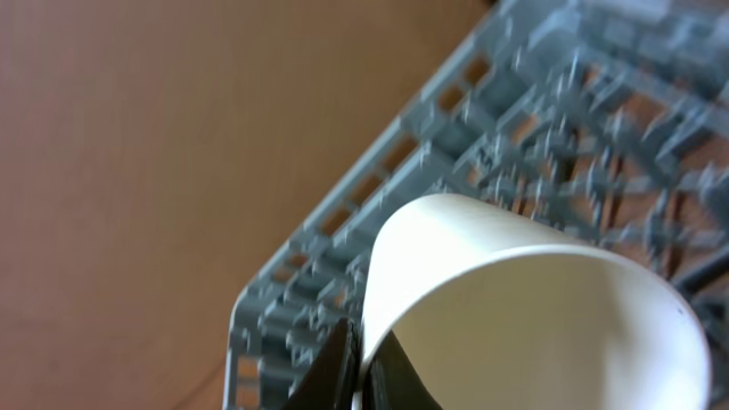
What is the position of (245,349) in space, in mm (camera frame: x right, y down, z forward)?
(-139, 175, 442)

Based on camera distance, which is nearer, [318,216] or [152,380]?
[318,216]

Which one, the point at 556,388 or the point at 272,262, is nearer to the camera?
the point at 556,388

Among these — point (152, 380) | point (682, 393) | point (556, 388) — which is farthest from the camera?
point (152, 380)

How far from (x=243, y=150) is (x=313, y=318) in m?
0.22

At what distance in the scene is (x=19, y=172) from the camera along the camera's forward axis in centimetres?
37.6

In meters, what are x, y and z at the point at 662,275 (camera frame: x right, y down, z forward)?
(0.184, 0.044, 0.223)

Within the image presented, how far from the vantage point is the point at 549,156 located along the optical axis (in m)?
0.30

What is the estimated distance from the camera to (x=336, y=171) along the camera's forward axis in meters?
0.46

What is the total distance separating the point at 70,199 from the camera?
0.41 m

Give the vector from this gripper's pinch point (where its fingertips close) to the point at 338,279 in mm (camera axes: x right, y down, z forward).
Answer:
(-26, 55, 344)

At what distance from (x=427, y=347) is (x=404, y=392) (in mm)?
81

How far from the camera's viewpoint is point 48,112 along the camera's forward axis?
13.64 inches

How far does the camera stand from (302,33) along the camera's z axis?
1.151 ft

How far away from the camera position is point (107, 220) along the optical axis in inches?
16.99

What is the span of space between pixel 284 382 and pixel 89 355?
35.8cm

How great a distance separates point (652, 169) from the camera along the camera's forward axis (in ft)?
0.74

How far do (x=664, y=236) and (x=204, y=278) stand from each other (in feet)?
1.69

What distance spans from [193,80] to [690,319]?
0.39 m

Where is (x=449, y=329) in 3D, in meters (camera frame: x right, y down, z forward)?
(0.033, 0.047, 0.136)

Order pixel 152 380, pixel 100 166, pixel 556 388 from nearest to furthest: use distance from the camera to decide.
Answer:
1. pixel 556 388
2. pixel 100 166
3. pixel 152 380

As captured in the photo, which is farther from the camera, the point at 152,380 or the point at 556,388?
the point at 152,380

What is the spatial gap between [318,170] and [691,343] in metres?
0.40

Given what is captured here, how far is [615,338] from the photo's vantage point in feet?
0.35

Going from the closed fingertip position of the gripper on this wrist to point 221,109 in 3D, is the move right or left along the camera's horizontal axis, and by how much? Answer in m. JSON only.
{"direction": "left", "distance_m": 0.144}

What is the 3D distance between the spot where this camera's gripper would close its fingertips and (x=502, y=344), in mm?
63

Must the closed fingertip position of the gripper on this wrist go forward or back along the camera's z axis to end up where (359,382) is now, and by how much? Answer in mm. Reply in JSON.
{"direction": "back", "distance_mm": 19}
